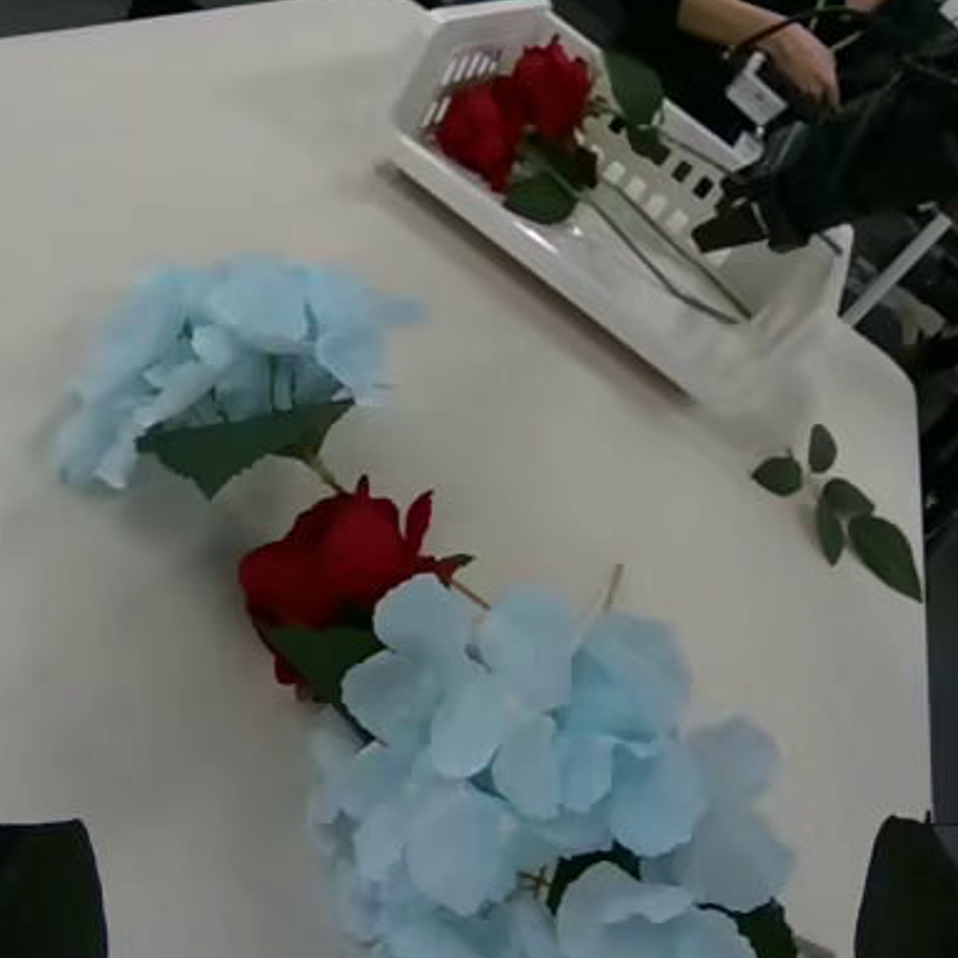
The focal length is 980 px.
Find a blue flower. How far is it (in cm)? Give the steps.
Position in the image: (240, 340)
Edges: (79, 399), (379, 295)
Span in pixels = √((379 - 79)² + (399 - 295)²) = 318 px
Actual span ≈ 12.5 cm
Distance from the camera = focal length × actual span / span in pixels = 980 × 12.5 / 318 = 38.5 cm
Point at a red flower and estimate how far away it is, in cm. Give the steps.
Position in the image: (485, 128)
Edges: (466, 165), (509, 80)
Span in pixels = √((509 - 466)² + (165 - 80)²) = 95 px
Actual span ≈ 7.9 cm
Distance from the camera = focal length × actual span / span in pixels = 980 × 7.9 / 95 = 81.5 cm
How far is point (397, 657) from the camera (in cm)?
32.6
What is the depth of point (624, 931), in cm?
29.4
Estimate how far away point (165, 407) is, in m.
0.361
